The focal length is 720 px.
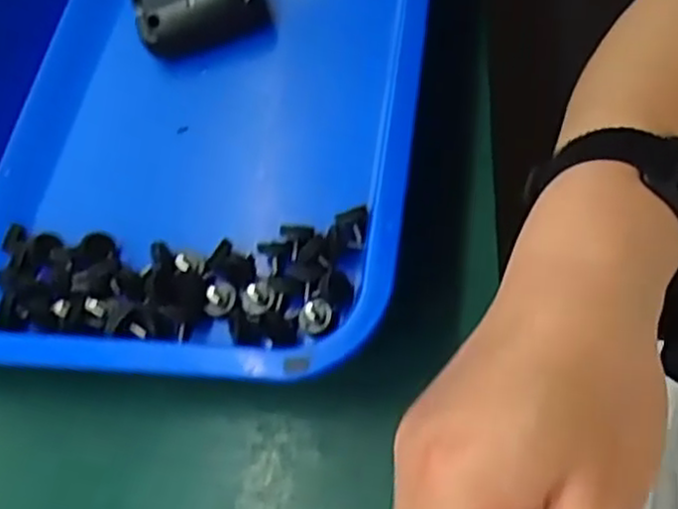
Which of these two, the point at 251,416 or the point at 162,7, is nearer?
the point at 251,416

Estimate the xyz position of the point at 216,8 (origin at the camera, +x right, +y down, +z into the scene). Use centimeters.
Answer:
(-6.7, -13.7, 40.4)

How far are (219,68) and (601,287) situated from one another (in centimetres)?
28.4

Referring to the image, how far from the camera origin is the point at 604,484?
17.5 cm

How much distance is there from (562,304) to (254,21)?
0.925 feet

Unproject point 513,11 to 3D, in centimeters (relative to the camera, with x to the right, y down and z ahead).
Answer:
(28.7, -39.7, 113.0)

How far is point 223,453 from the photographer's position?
0.332 metres

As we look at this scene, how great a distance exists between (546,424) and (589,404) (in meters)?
0.013

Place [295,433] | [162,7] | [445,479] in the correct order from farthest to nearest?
[162,7] > [295,433] > [445,479]

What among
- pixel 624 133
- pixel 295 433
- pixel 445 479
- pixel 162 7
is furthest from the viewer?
pixel 162 7

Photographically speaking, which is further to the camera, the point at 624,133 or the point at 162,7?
the point at 162,7

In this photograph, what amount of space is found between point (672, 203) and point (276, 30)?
276 millimetres

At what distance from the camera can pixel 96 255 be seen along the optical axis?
1.226 ft

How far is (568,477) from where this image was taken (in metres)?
0.177

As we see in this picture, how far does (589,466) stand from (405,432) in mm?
52

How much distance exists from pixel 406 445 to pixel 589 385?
5.3 cm

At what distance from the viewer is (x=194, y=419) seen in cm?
34.5

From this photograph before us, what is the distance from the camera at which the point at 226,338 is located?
1.136 feet

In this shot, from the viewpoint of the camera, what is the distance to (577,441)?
178 mm

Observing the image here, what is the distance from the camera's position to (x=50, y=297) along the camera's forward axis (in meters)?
0.368

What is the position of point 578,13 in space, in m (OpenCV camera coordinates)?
(0.399, -0.401, 1.140)

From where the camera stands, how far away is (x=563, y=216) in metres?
0.226
